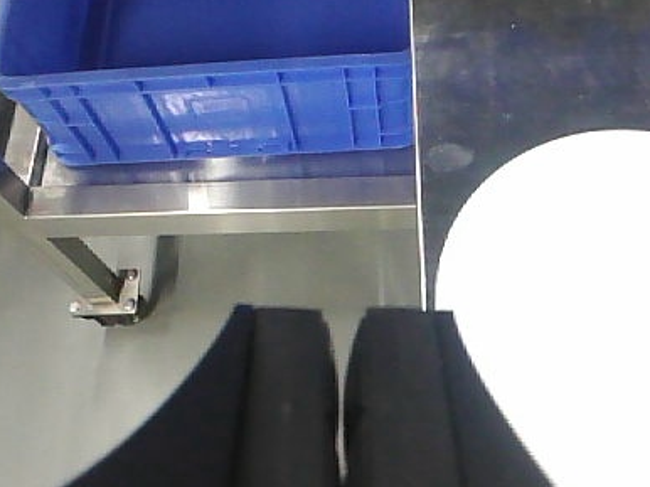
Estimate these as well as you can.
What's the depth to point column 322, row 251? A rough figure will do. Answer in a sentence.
It's roughly 130cm from the lens.
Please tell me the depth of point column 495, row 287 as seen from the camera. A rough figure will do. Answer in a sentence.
It's 41cm away.
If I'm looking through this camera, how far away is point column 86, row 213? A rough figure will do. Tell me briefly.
Close to 90cm.
